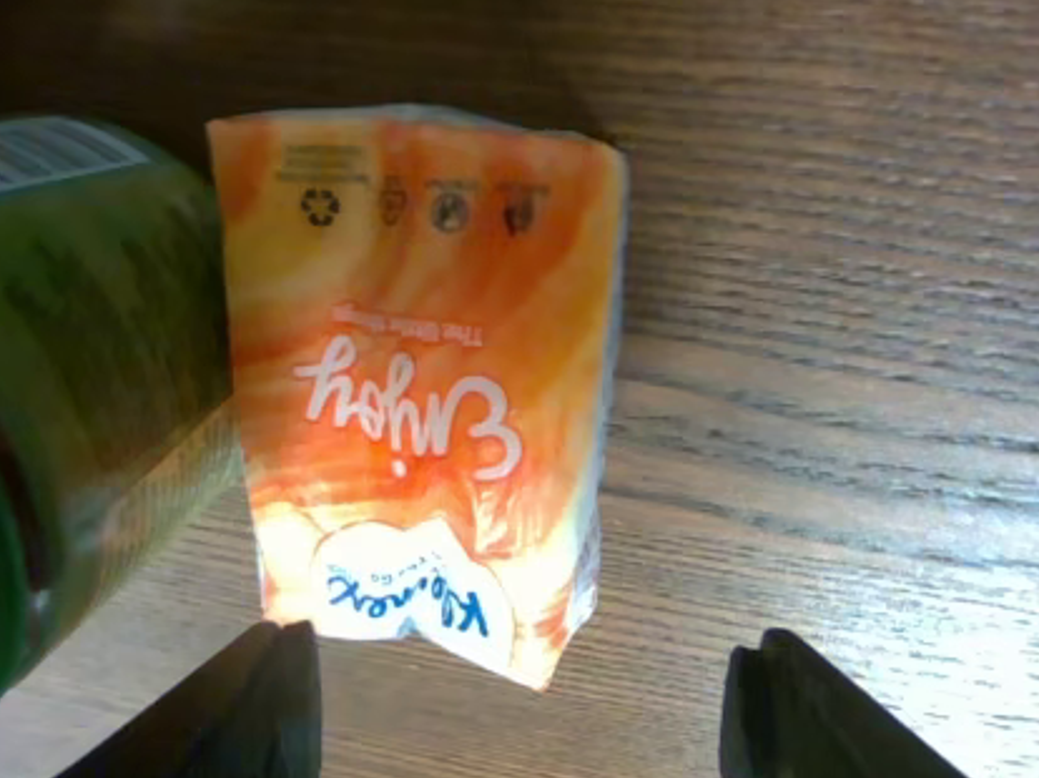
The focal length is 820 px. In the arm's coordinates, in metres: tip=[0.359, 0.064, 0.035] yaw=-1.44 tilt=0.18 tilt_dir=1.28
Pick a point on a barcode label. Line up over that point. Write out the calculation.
Barcode label: pixel (11, 154)
Spot straight below the gripper: (531, 601)
Error right in the image ≈ -0.063 m
Error up in the image ≈ 0.056 m
Image right, in the arm's axes = (cos(yaw), sin(yaw)) = (cos(-1.44), sin(-1.44)) = (0.130, -0.991)
Image up, in the arm's axes = (-sin(yaw), cos(yaw)) = (0.991, 0.130)
Move = error right × image right + error up × image up = -0.063 × (0.130, -0.991) + 0.056 × (0.991, 0.130) = (0.047, 0.070) m
Target = tip + move = (0.359, 0.064) + (0.047, 0.070) = (0.406, 0.134) m
Distance to move = √(0.047² + 0.070²) = 0.084 m
Lined up before the move (within 0.02 m)? 0.084 ≥ 0.02, so no
